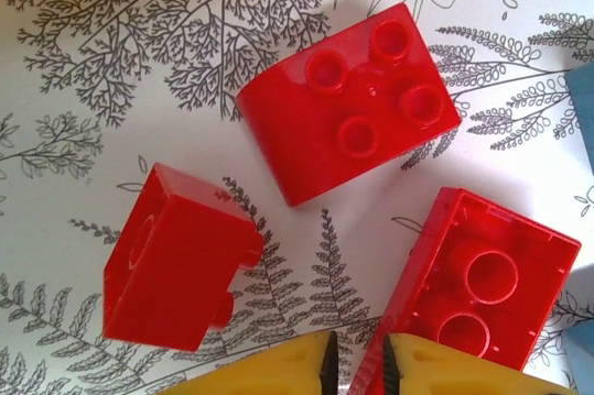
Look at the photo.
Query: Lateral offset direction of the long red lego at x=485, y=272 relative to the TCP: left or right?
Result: right
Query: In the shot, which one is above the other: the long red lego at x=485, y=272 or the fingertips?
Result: the long red lego at x=485, y=272
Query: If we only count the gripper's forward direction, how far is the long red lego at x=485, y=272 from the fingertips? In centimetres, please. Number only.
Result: 2
